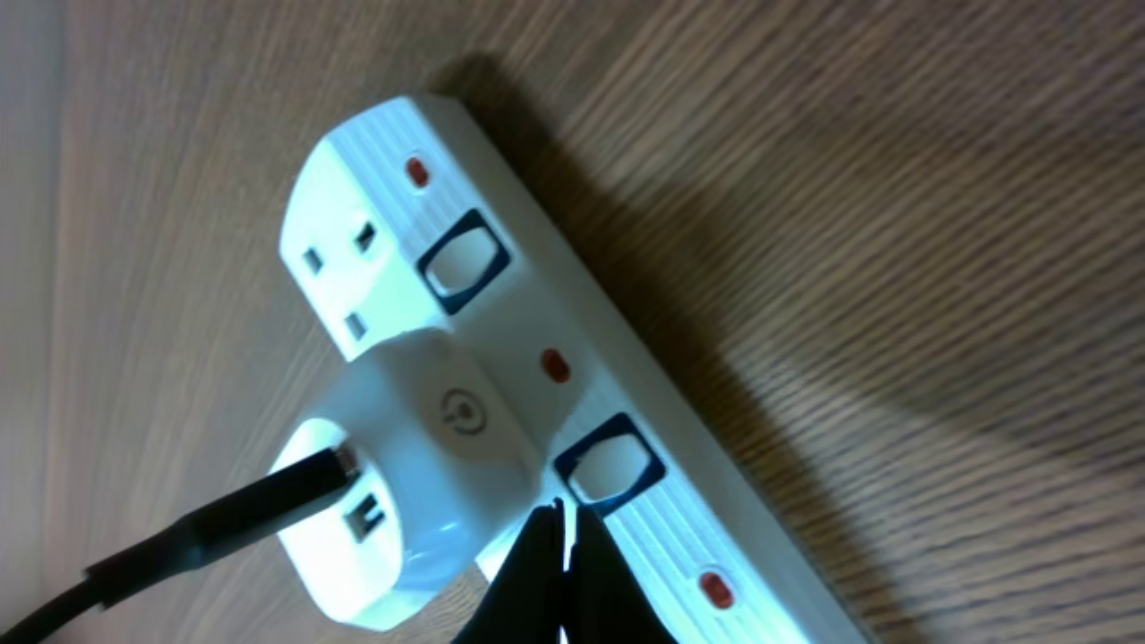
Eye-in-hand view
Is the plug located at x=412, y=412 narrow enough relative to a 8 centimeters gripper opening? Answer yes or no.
yes
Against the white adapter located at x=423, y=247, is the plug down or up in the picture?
down
